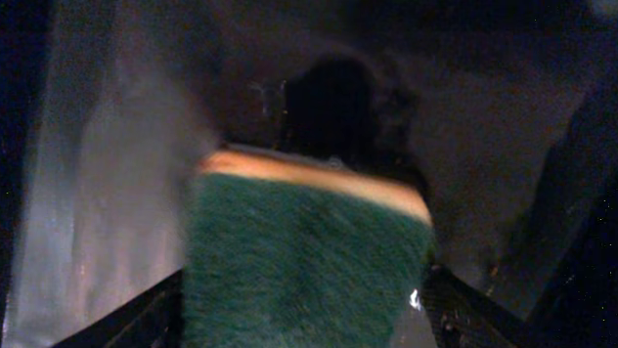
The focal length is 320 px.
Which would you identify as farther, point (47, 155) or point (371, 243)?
point (47, 155)

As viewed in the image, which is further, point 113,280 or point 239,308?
point 113,280

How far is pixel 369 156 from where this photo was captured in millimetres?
95

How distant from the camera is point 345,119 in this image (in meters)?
0.093

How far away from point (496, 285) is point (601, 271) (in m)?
0.032

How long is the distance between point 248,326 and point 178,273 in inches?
0.94

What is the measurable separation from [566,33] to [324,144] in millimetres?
72

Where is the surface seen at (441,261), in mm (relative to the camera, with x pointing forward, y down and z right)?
(101, 28, 42)

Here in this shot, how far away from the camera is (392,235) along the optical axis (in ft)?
0.256

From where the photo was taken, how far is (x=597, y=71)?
86mm

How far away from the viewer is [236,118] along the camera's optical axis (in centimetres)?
9.4

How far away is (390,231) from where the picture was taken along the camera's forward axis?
78 millimetres

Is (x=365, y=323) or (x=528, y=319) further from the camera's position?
(x=528, y=319)

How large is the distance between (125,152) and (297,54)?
0.199ft

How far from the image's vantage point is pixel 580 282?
0.328ft

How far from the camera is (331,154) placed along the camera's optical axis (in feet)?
0.311

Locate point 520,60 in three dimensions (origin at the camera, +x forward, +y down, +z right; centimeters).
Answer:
(8.7, -3.2, 5.9)
